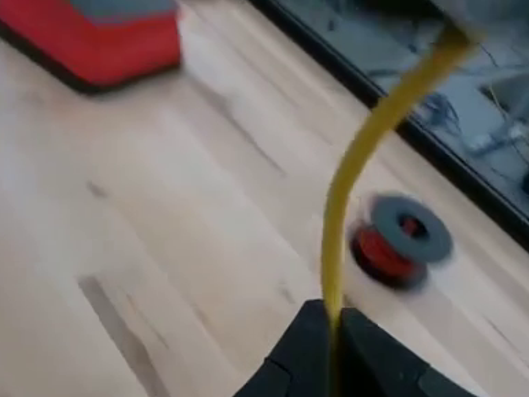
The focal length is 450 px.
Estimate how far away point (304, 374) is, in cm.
7.0
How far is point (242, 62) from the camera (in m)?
0.448
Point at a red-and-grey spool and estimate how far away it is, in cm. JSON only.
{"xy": [401, 245], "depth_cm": 29.5}
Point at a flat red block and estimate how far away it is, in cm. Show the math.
Pixel: (87, 32)
Edge pixels: (18, 46), (179, 46)
Size in the image = 179 - 18 = 161 px
Real size: about 11.9 cm
Depth = focal length * real size / size in the image = 450 * 11.9 / 161 = 33.3 cm
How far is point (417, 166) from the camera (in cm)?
44.3
